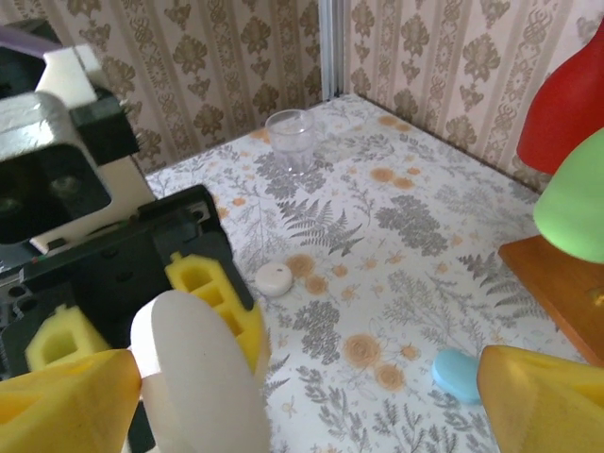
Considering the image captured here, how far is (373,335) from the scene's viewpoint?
43.6 cm

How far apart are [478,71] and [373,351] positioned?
1.564 feet

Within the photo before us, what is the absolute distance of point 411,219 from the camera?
564 mm

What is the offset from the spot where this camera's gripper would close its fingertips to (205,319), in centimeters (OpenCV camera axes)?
(-3.2, -0.7, 2.1)

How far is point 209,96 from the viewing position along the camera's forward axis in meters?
0.764

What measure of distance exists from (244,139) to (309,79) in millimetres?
246

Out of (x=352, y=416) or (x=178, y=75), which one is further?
(x=178, y=75)

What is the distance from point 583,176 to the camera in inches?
10.37

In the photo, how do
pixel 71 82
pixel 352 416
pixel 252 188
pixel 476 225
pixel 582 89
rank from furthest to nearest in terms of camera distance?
pixel 252 188
pixel 476 225
pixel 352 416
pixel 582 89
pixel 71 82

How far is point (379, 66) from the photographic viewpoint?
0.778 metres

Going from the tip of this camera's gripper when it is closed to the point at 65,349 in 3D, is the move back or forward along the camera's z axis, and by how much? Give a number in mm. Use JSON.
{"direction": "forward", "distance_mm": 40}

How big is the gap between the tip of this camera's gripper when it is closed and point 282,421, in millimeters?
329

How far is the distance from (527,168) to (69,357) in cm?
66.3

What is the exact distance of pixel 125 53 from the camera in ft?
2.078

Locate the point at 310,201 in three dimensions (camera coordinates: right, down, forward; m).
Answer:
(0.010, -0.041, 0.610)

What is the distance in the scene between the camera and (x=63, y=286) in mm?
148

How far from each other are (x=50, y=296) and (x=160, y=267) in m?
0.045

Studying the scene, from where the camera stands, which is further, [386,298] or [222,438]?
[386,298]

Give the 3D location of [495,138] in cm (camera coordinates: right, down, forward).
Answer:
(32.4, -14.9, 62.0)

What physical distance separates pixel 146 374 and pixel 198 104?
74.7cm

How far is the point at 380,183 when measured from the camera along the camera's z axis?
24.71 inches

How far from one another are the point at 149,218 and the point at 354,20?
0.769m

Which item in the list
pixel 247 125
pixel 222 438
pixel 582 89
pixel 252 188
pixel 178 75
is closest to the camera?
pixel 222 438

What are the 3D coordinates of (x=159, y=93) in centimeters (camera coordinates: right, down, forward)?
(-27.9, -25.5, 70.5)

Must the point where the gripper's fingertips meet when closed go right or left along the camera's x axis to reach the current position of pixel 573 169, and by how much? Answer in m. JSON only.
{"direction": "right", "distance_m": 0.201}

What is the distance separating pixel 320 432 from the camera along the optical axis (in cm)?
36.7

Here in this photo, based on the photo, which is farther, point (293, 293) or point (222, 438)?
point (293, 293)
